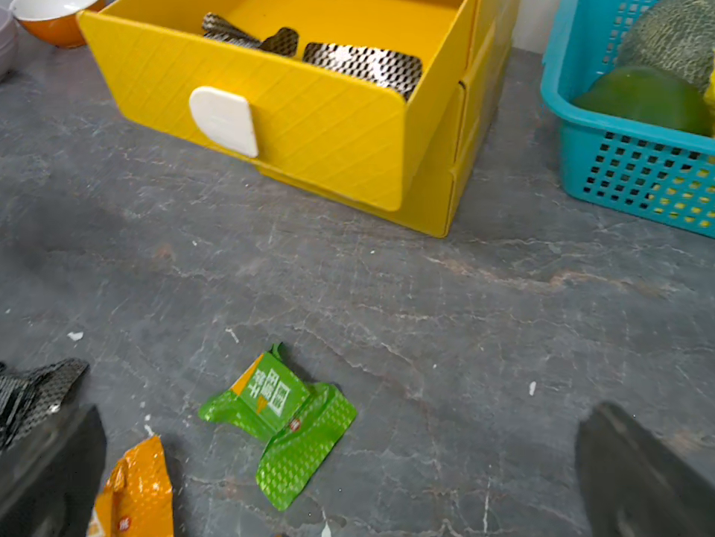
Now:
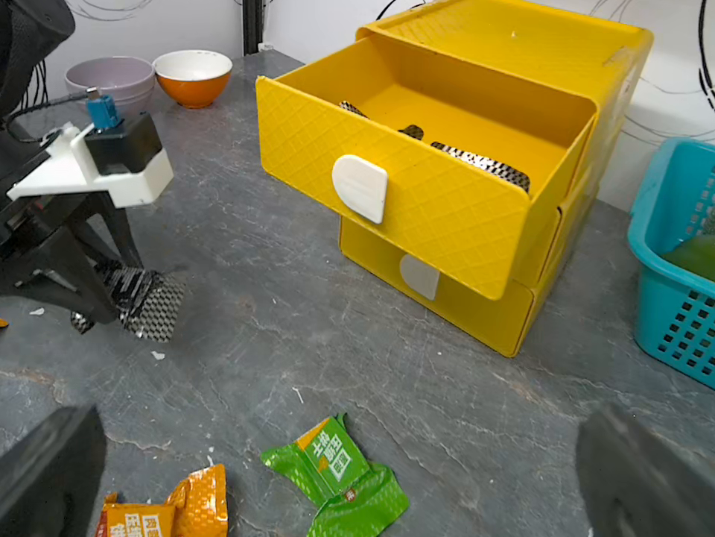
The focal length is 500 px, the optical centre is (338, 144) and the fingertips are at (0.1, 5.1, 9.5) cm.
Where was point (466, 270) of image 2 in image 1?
[359, 186]
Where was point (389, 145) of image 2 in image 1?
[243, 66]
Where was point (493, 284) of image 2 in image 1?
[389, 196]
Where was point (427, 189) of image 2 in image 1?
[296, 109]
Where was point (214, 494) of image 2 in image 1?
[155, 465]
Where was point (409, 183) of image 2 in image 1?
[276, 105]
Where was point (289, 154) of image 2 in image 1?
[144, 97]
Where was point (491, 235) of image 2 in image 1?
[373, 146]
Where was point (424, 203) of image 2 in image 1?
[299, 124]
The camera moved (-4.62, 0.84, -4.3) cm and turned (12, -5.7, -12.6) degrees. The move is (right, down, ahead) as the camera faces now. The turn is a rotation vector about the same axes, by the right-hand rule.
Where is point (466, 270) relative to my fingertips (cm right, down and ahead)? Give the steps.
Match in image 1: (359, 186)
Lens distortion: small
Corrected for the turn = (359, 186) rotated by (-12, 5.7, 12.6) degrees = (389, 304)
Disparity in x = 389 - 466 = -77 px
Pixels from centre = 389 - 338 = 51 px
Depth = (focal length * move right - pixels from centre * move ahead) / disparity = (500 * (-4.62) - 51 * (-4.3)) / (-77) = (-2310 - (-219.3)) / (-77) = -2090.7 / (-77) = 27.2 cm
Right of the camera ≈ 6.9 cm
Down from the camera ≈ 6.4 cm
Offset = (right, down, depth) - fingertips = (6.9, 6.4, 27.2) - (0.1, 5.1, 9.5) = (6.8, 1.3, 17.7) cm
Between the fingers? no
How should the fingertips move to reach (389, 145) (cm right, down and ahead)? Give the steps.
Match in image 1: (243, 66)
Lens distortion: small
Corrected for the turn = (243, 66) rotated by (-12, 5.7, 12.6) degrees = (302, 158)
Disparity in x = 302 - 389 = -87 px
Pixels from centre = 302 - 338 = -36 px
Depth = (focal length * move right - pixels from centre * move ahead) / disparity = (500 * (-4.62) - (-36) * (-4.3)) / (-87) = (-2310 - 154.8) / (-87) = -2464.8 / (-87) = 28.3 cm
Right of the camera = (x - centre x) * depth / focal length = (389 - 338) * 28.3 / 500 = 2.9 cm
Down from the camera = (y - centre y) * depth / focal length = (145 - 144) * 28.3 / 500 = 0.1 cm
Offset = (right, down, depth) - fingertips = (2.9, 0.1, 28.3) - (0.1, 5.1, 9.5) = (2.8, -5.0, 18.8) cm
Between the fingers? no
